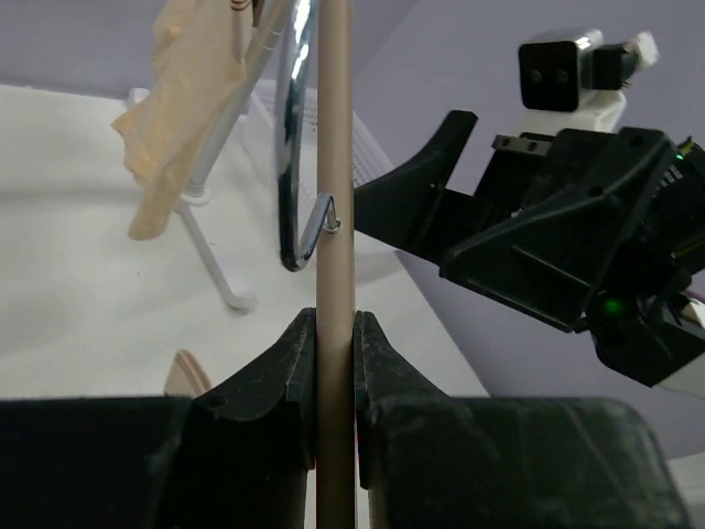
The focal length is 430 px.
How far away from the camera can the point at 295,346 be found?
0.106 metres

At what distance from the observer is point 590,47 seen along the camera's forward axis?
23.6 cm

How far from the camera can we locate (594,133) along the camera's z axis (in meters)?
0.224

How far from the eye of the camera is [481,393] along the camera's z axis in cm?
79.7

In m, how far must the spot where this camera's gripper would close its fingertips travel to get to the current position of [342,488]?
0.058

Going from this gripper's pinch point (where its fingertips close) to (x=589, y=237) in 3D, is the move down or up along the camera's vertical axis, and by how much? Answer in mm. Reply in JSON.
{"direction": "up", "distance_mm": 32}

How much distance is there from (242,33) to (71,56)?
0.337m

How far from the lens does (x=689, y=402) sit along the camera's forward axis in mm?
671

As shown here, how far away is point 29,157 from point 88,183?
0.063 metres

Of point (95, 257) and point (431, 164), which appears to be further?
point (95, 257)

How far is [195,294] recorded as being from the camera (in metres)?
0.525

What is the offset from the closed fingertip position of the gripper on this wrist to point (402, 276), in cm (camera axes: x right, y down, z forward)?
(9.8, -0.6, 69.8)

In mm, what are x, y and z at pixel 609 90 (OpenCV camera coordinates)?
(147, -104, 246)

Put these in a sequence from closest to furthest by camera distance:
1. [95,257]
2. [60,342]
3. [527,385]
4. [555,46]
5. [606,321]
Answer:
[555,46]
[606,321]
[60,342]
[95,257]
[527,385]

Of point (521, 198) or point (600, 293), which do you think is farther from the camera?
point (600, 293)

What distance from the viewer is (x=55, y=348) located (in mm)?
396

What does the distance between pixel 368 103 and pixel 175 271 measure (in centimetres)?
56.4

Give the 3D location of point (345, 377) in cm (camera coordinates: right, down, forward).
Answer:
(-0.3, 2.8, 11.3)

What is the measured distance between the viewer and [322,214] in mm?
119

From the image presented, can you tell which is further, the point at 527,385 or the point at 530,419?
the point at 527,385

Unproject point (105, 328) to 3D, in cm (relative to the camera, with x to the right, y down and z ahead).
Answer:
(-25.5, 5.9, 43.5)

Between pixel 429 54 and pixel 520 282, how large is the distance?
73.1cm

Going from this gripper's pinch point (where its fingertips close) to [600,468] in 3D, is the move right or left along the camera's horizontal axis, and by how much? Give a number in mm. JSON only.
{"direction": "right", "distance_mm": 23}

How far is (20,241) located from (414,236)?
0.402 meters

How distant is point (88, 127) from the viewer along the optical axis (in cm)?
56.1

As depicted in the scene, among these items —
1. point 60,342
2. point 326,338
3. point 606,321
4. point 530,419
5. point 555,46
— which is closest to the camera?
point 530,419

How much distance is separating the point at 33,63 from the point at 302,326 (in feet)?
2.020
